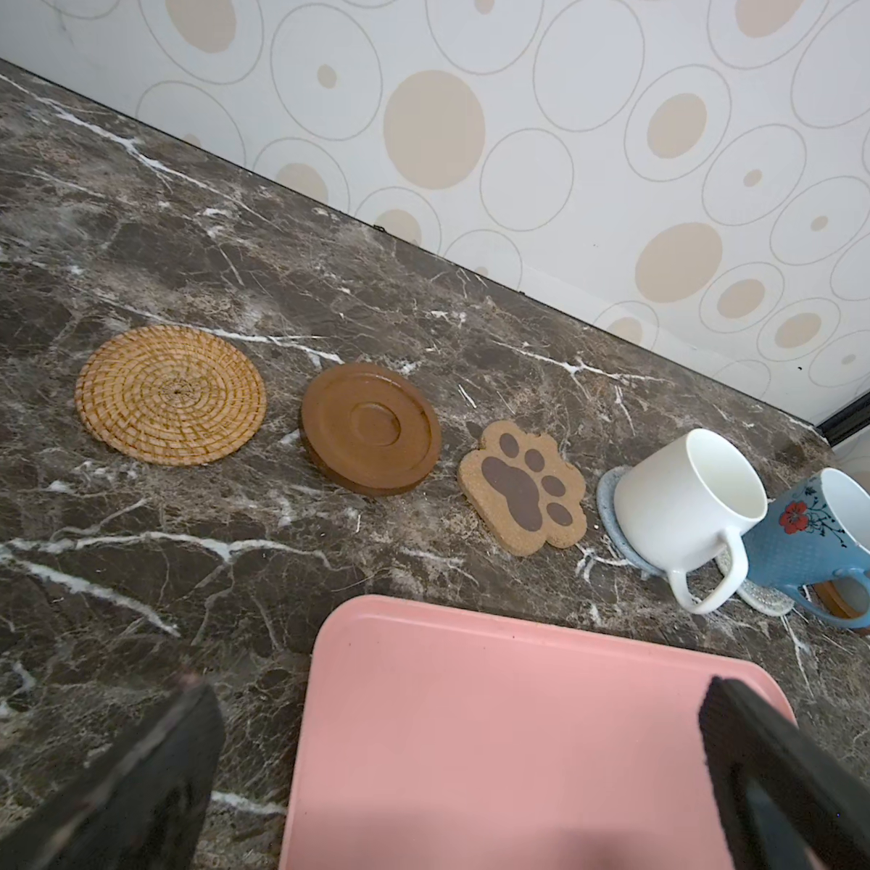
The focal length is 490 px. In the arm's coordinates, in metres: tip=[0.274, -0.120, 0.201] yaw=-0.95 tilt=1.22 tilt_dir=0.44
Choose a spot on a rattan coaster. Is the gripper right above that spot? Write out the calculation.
Rattan coaster: pixel (170, 391)
Going straight down, the gripper lands at: (266, 821)
Gap right in the picture ≈ -0.113 m
Gap up in the picture ≈ 0.207 m
Picture right, in the arm's axes = (cos(yaw), sin(yaw)) = (cos(-0.95), sin(-0.95)) = (0.582, -0.813)
Picture up, in the arm's axes = (-sin(yaw), cos(yaw)) = (0.813, 0.582)
Move = gap right · picture right + gap up · picture up = -0.113 · (0.582, -0.813) + 0.207 · (0.813, 0.582) = (0.103, 0.212) m
Target = tip + move = (0.274, -0.120) + (0.103, 0.212) = (0.377, 0.092) m
Length of the move = √(0.103² + 0.212²) = 0.236 m
Lined up (within 0.02 m)? 0.236 ≥ 0.02, so no
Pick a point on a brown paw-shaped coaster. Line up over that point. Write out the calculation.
Brown paw-shaped coaster: pixel (522, 487)
Going straight down, the gripper lands at: (266, 821)
Gap right in the picture ≈ 0.150 m
Gap up in the picture ≈ 0.212 m
Picture right, in the arm's axes = (cos(yaw), sin(yaw)) = (cos(-0.95), sin(-0.95)) = (0.582, -0.813)
Picture up, in the arm's axes = (-sin(yaw), cos(yaw)) = (0.813, 0.582)
Move = gap right · picture right + gap up · picture up = 0.150 · (0.582, -0.813) + 0.212 · (0.813, 0.582) = (0.260, 0.001) m
Target = tip + move = (0.274, -0.120) + (0.260, 0.001) = (0.534, -0.119) m
Length of the move = √(0.260² + 0.001²) = 0.260 m
Lined up already (within 0.02 m)? 0.260 ≥ 0.02, so no
